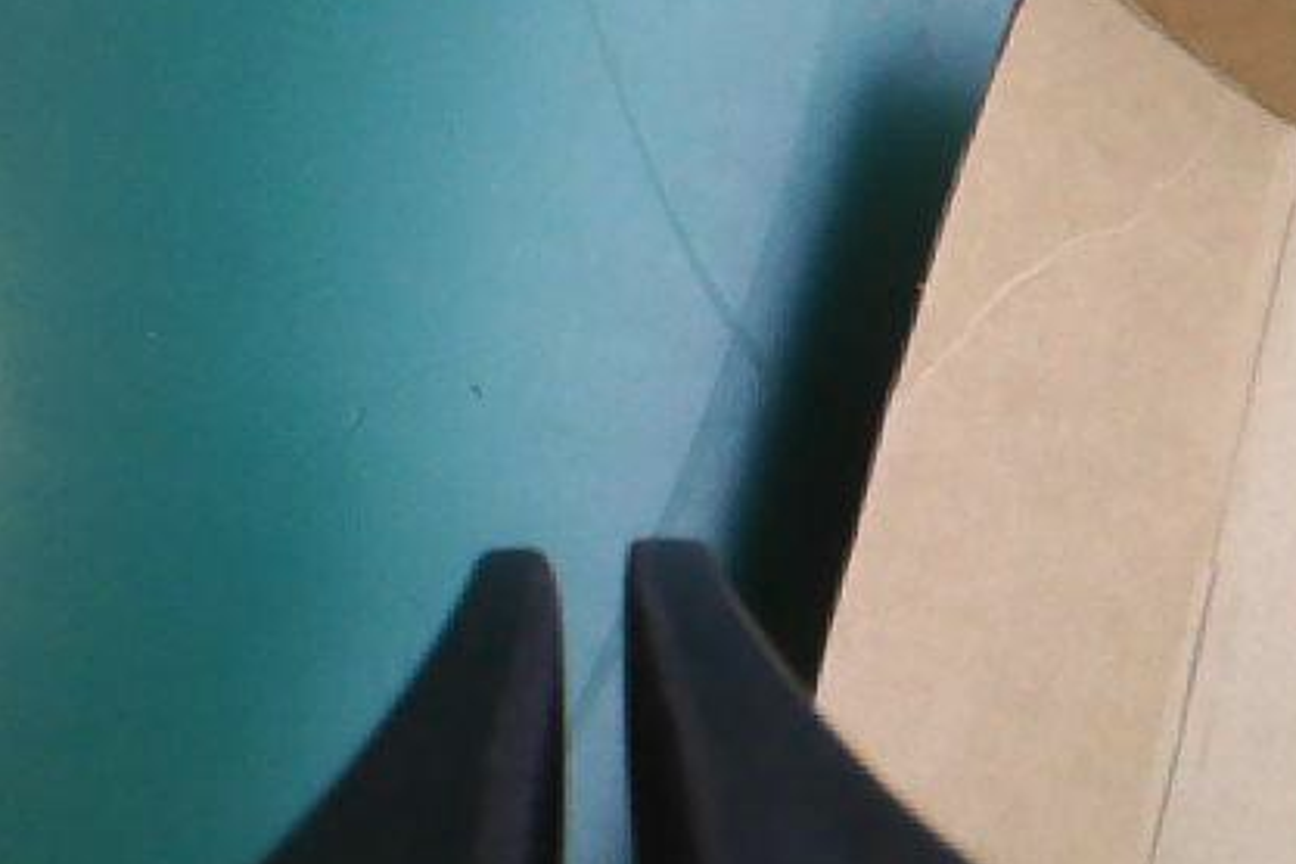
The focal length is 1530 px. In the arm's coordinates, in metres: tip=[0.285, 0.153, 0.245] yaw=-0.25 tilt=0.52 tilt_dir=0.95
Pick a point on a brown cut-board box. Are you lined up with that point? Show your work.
Brown cut-board box: pixel (1207, 635)
Where the gripper would land: (402, 530)
Gap right in the picture: about 0.172 m
Gap up in the picture: about -0.029 m
Picture right, in the arm's axes = (cos(yaw), sin(yaw)) = (cos(-0.25), sin(-0.25)) = (0.969, -0.247)
Picture up, in the arm's axes = (-sin(yaw), cos(yaw)) = (0.247, 0.969)
Move = gap right * picture right + gap up * picture up = 0.172 * (0.969, -0.247) + (-0.029) * (0.247, 0.969) = (0.160, -0.071) m
Goal = tip + move = (0.285, 0.153) + (0.160, -0.071) = (0.445, 0.082) m
Distance to move = sqrt(0.160^2 + (-0.071)^2) = 0.175 m
Lined up (within 0.02 m)? 0.175 >= 0.02, so no
